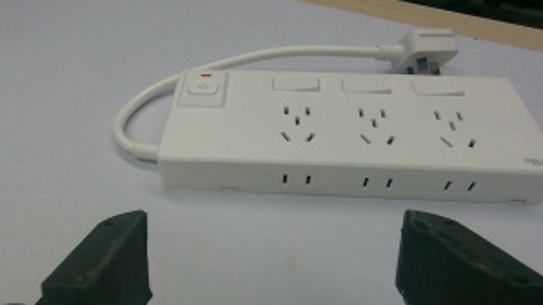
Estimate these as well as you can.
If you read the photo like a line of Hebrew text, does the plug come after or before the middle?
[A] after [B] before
[B]
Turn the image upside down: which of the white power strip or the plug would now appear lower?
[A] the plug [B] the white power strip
[A]
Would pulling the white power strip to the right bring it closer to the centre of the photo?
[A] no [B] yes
[A]
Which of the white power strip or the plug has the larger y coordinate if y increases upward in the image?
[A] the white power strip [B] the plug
[B]
